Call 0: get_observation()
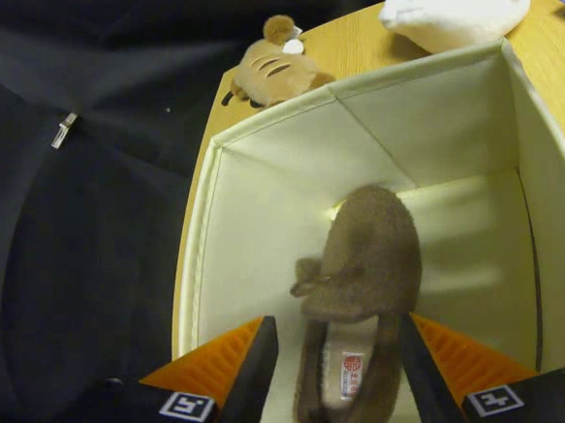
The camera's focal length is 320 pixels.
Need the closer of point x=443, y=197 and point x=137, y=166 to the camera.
point x=443, y=197

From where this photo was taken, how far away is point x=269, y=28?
I'd say 43.5 cm.

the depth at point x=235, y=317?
17.3 cm.

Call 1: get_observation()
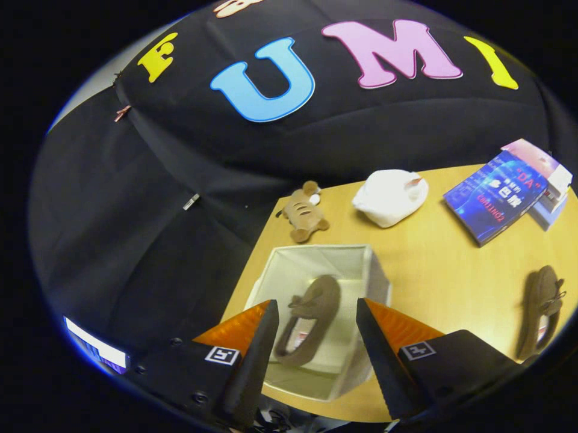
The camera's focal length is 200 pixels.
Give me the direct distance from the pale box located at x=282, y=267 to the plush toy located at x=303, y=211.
Just about 26.9 cm.

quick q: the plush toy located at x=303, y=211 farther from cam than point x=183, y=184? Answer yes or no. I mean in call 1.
no

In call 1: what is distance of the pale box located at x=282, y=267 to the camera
I'd estimate 35.7 cm.

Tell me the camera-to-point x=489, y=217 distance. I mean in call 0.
Maybe 21.4 cm.

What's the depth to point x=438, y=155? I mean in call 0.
About 20.0 cm.

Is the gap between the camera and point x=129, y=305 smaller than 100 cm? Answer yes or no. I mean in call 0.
yes

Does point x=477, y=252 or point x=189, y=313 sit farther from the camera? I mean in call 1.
It's point x=189, y=313.

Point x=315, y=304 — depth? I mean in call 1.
It's about 35.6 cm away.

